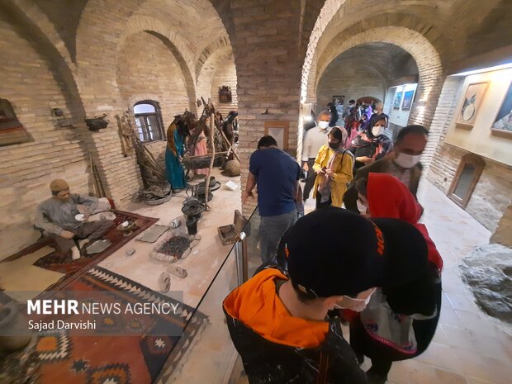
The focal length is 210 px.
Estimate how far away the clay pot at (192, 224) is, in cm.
433.2
